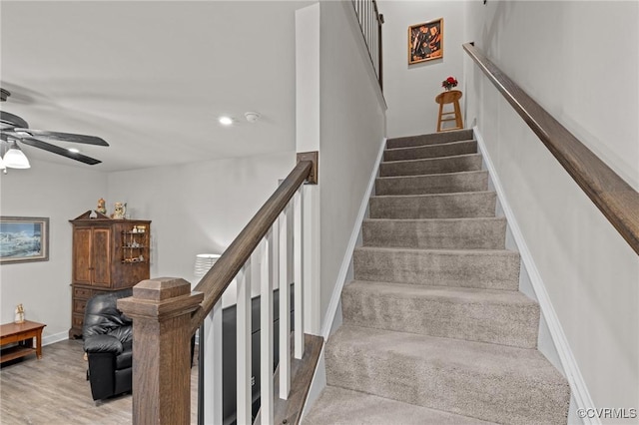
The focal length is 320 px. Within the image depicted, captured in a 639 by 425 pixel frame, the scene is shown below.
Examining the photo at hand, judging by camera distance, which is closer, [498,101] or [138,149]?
[498,101]

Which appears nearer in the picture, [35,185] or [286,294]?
[286,294]

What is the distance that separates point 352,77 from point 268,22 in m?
0.66

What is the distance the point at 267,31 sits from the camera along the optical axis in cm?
172

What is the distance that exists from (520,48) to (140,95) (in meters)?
2.56

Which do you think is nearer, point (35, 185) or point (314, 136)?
point (314, 136)

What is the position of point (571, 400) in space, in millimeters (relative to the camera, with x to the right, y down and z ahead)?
(842, 629, 1077)

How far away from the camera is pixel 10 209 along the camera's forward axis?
15.8 ft

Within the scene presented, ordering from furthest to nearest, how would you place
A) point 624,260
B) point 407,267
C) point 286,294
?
1. point 407,267
2. point 286,294
3. point 624,260

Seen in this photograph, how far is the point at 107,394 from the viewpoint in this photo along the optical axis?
134 inches

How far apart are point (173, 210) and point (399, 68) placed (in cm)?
410

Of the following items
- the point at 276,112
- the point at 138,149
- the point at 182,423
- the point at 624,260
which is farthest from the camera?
the point at 138,149

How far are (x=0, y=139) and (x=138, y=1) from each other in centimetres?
192

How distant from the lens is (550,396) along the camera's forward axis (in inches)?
43.6

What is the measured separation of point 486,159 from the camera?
245 centimetres

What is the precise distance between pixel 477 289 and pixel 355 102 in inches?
54.6

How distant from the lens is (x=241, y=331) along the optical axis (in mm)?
945

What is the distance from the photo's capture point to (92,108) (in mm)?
2734

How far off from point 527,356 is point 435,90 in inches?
156

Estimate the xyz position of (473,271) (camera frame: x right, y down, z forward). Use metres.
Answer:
(0.81, 0.31, 1.70)

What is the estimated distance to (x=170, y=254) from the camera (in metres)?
5.18

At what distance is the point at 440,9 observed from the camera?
4.33m

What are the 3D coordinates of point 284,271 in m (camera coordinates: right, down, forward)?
(-0.13, 0.22, 1.22)
